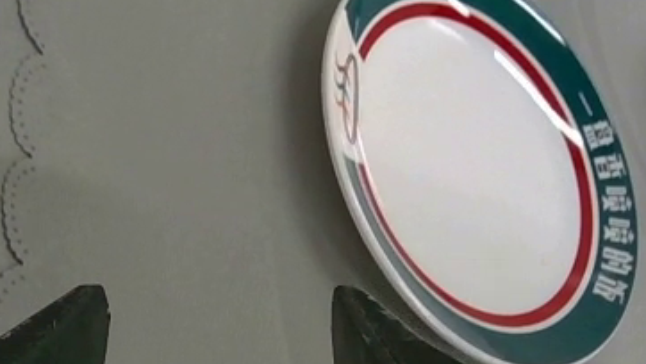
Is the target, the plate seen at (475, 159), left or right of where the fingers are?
The side of the gripper that the plate is on is the right.
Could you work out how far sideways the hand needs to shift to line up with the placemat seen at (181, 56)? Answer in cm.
Measured left/right from the fingertips, the placemat sits 2.2 cm left.
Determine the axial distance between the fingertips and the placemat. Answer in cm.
Measured along the approach axis, the fingertips are short of the placemat by 13.0 cm.
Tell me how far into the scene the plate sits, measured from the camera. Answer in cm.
In this image, the depth of the plate is roughly 32.8 cm.
